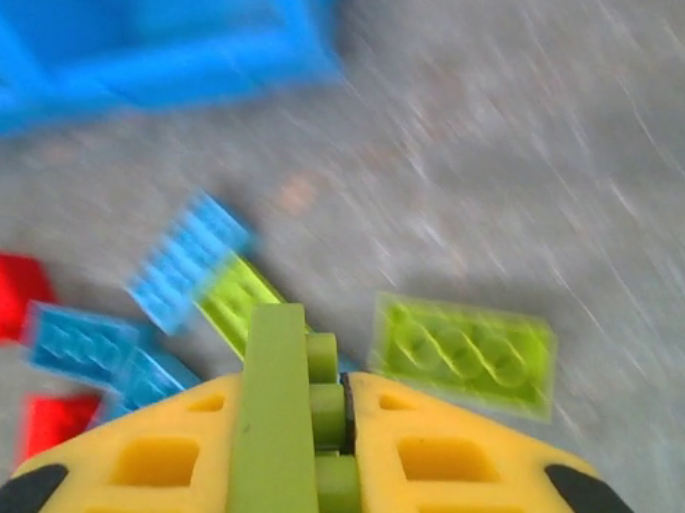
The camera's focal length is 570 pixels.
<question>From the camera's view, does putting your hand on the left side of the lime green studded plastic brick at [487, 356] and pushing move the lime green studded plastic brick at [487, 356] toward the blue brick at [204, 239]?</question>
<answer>no</answer>
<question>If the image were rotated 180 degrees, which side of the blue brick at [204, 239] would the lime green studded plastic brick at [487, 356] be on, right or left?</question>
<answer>left</answer>
